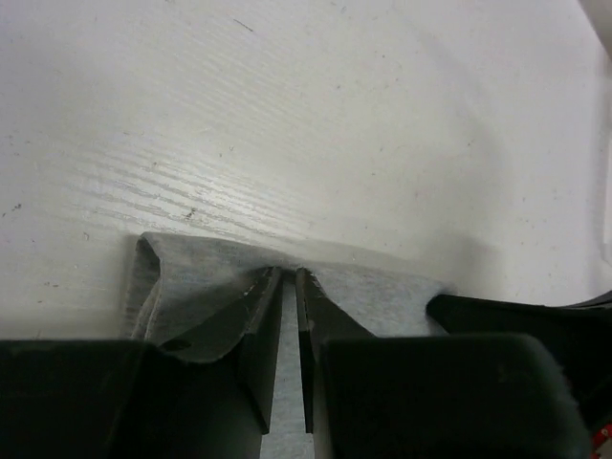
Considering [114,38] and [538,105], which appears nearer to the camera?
[114,38]

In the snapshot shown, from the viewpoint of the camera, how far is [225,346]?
0.073 m

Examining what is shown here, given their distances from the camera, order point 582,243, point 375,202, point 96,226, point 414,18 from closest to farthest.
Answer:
point 96,226 → point 375,202 → point 414,18 → point 582,243

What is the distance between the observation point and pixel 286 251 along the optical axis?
0.175 metres

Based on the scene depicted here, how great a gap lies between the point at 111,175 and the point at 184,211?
0.094 ft

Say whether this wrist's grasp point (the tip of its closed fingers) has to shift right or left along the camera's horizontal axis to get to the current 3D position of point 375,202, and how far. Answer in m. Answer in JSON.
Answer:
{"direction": "right", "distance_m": 0.048}

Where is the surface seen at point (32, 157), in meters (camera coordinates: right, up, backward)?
(-0.084, 0.024, -0.116)

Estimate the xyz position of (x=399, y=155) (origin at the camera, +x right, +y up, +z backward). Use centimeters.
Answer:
(6.1, 4.8, -22.7)

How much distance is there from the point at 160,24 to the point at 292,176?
0.081m

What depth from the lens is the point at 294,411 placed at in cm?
16.8

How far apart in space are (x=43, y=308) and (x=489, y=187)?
29.9cm

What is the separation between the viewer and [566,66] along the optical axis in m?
0.404

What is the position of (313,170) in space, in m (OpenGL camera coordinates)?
(0.007, 0.032, -0.185)

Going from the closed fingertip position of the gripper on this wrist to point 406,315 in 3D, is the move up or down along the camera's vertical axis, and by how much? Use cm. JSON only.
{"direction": "down", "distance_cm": 2.8}

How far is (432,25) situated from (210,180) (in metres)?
0.198

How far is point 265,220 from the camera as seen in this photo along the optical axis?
6.62 inches

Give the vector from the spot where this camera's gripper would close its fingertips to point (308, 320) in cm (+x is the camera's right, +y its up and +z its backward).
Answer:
(0.7, -0.4, 6.0)

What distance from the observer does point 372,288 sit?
0.189 meters

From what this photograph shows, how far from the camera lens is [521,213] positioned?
1.093 feet

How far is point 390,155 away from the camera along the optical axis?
0.726 feet

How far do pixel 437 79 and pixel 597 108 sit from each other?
0.366m

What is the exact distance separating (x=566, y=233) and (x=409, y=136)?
0.285 m

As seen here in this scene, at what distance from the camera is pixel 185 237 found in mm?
142

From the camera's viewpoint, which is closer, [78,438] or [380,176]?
[78,438]

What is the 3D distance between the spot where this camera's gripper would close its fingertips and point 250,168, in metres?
0.050

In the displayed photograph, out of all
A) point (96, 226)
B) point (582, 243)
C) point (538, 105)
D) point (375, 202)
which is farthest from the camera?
point (582, 243)

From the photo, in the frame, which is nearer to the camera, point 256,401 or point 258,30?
point 256,401
